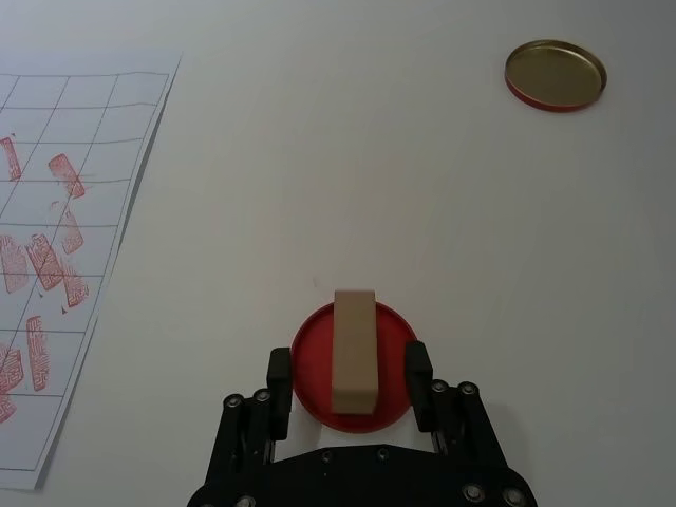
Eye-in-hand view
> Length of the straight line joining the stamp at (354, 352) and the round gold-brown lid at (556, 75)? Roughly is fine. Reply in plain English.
About 23 centimetres apart.
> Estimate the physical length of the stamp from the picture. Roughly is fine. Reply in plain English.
5 centimetres.
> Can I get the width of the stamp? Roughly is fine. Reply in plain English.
It's about 2 centimetres across.
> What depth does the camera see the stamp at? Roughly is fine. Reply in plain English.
About 16 centimetres from the camera.
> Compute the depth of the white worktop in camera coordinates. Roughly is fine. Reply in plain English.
Estimated at 25 centimetres.
